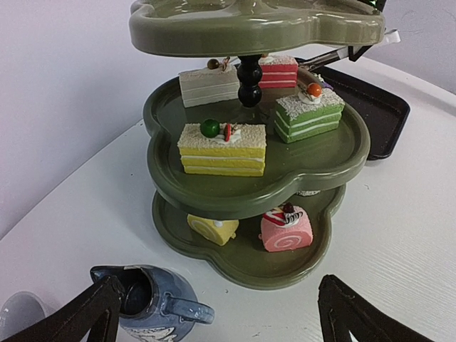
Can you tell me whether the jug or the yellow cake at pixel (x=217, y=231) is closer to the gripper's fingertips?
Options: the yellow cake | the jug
the jug
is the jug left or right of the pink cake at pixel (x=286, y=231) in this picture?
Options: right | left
left
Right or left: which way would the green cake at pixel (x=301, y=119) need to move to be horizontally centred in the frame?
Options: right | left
left
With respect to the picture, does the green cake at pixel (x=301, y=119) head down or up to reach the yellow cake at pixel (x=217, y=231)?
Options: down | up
down
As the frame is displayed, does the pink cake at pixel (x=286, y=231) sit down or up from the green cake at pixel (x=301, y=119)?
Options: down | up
down
